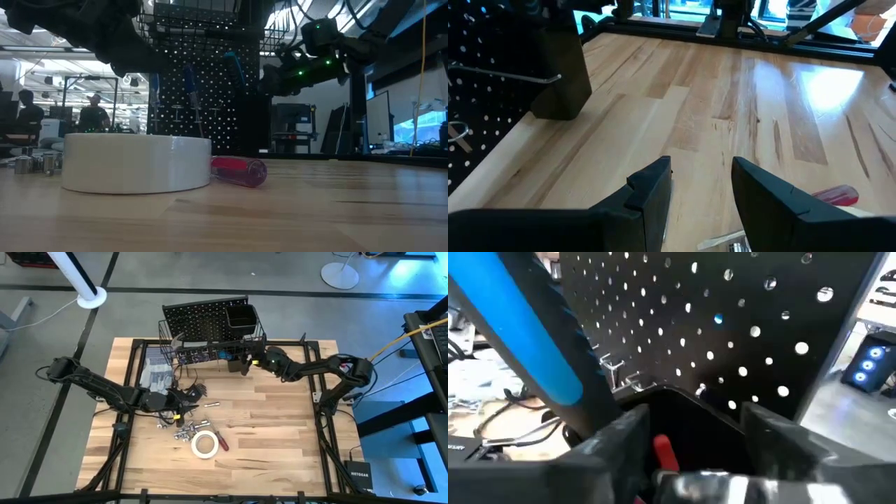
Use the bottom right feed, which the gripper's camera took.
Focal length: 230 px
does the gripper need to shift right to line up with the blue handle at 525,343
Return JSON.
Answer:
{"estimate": false}
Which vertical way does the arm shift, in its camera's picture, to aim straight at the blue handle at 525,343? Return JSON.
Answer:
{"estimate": "up"}
